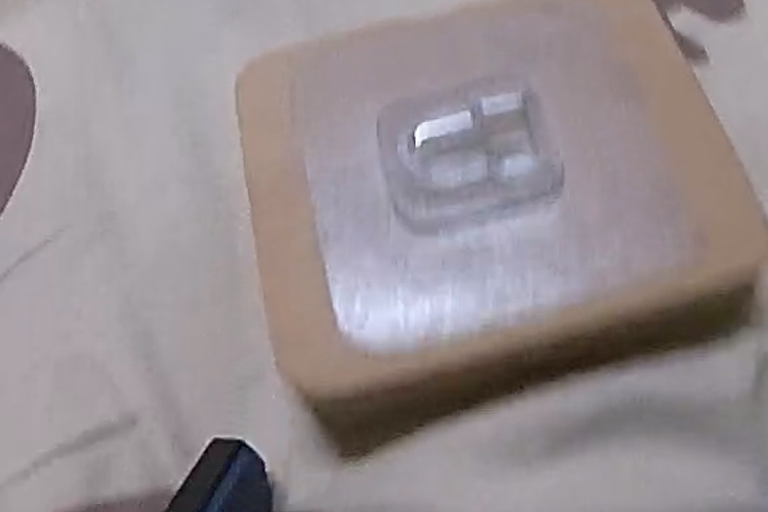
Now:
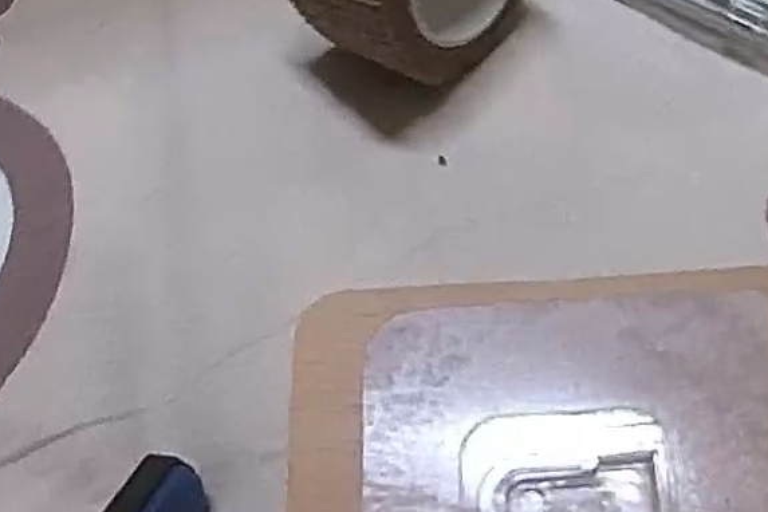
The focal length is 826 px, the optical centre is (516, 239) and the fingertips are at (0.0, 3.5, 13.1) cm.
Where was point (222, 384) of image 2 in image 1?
[180, 169]
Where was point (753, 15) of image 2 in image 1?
out of view
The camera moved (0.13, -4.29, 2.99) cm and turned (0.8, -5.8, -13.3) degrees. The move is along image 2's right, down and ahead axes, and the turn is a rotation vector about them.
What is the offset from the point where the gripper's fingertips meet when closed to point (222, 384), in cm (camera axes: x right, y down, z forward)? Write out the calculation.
Same point in image 1: (180, 169)
Lens distortion: noticeable, but triangulation still works here
With the camera's turn undone = (180, 169) rotated by (-0.8, 5.8, 13.3) degrees = (296, 119)
Shift in y = 119 − 384 = -265 px
Pixels from centre = 119 − 239 = -120 px
Depth = (focal length × move down − pixels from centre × move ahead) / shift = (826 × (-4.29) − (-120) × 2.99) / (-265) = (-3543.54 − (-358.8)) / (-265) = -3184.74 / (-265) = 12.0 cm
Right of the camera ≈ -4.5 cm
Down from the camera ≈ 2.2 cm
From the fingertips = (right, down, depth) − fingertips = (-4.5, 2.2, 12.0) − (0.0, 3.5, 13.1) = (-4.5, -1.3, -1.1) cm
Between the fingers? maybe
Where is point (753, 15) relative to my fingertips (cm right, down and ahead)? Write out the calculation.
Same point in image 1: out of view, so can't triangulate
Depth ≈ 15.0 cm
Right of the camera ≈ 4.6 cm
Down from the camera ≈ -4.3 cm
From the fingertips = (right, down, depth) − fingertips = (4.6, -4.3, 15.0) − (0.0, 3.5, 13.1) = (4.6, -7.8, 1.9) cm
Between the fingers? no
